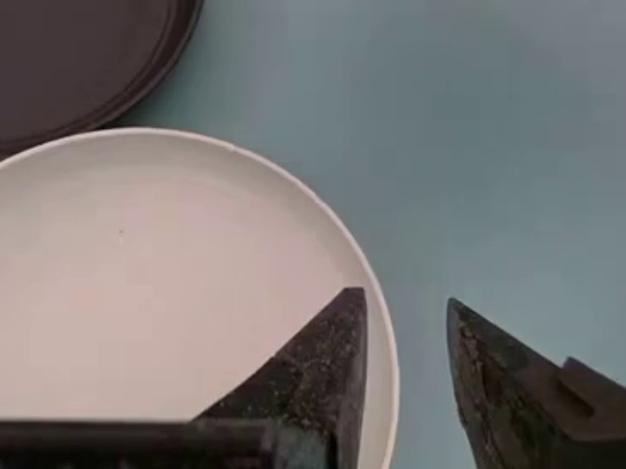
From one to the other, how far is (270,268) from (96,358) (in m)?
0.077

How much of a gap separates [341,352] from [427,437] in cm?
17.6

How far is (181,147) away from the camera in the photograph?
9.10 inches

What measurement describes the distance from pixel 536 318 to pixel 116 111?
0.208 meters

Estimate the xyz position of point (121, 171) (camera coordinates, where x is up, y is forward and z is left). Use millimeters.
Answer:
(27, 237, 80)

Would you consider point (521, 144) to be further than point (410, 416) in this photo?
Yes

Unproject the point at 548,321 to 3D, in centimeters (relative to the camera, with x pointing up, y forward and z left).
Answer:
(-4.0, 25.1, -10.8)

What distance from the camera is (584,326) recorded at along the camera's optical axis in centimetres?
25.2

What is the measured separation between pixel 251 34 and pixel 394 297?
0.478 feet

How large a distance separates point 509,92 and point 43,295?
0.773 feet

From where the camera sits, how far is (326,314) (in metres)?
0.093

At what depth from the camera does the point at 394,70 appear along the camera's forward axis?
0.276m

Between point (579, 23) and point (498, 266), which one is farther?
point (579, 23)

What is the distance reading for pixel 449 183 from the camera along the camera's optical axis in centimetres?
26.3

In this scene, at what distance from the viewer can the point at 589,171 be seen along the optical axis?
27.2 centimetres

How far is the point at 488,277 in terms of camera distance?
0.254 metres

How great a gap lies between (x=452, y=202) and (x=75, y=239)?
167 millimetres

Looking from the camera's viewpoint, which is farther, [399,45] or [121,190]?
[399,45]

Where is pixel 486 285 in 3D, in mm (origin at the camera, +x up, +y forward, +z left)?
(-24, 253, -80)

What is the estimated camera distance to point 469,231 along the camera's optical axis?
0.258 metres

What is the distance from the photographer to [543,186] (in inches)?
10.53
